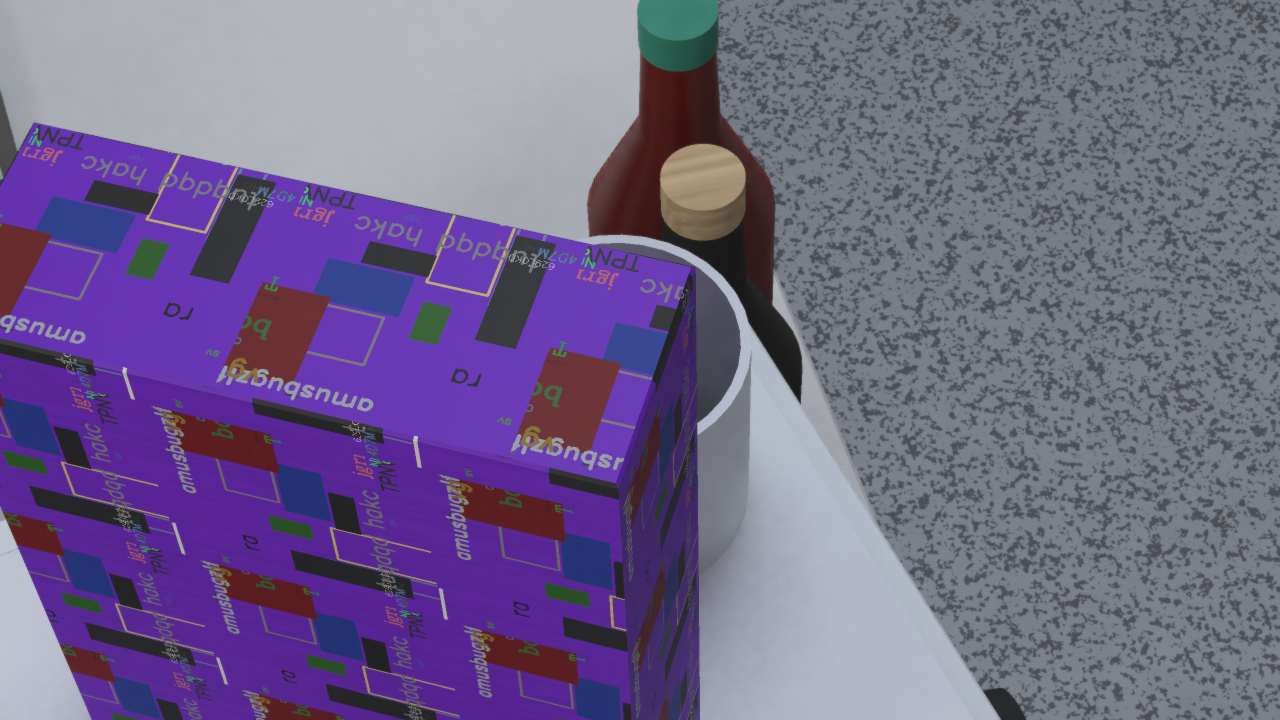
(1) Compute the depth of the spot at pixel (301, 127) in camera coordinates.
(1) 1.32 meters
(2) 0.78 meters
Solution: 1
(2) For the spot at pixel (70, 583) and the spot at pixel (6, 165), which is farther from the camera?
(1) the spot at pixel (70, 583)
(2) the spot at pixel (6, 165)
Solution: 2
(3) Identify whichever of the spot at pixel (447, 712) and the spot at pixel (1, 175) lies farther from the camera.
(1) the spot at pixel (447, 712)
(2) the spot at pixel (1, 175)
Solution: 2
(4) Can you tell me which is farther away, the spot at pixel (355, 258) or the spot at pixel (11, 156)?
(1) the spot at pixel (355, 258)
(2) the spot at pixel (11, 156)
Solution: 2
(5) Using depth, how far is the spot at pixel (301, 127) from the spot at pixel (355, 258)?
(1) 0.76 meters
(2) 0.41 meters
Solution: 1
